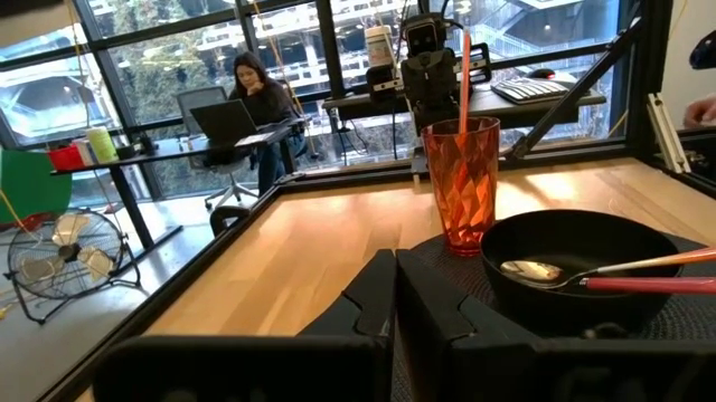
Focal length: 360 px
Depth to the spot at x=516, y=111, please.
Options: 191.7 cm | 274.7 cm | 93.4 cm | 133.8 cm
93.4 cm

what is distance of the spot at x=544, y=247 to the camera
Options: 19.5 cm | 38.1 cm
38.1 cm

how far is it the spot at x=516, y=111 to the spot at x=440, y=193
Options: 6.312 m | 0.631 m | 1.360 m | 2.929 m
0.631 m

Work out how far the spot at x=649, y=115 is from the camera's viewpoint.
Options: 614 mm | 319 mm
614 mm

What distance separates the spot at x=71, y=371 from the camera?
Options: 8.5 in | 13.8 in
13.8 in

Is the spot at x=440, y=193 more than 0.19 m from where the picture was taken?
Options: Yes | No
Yes

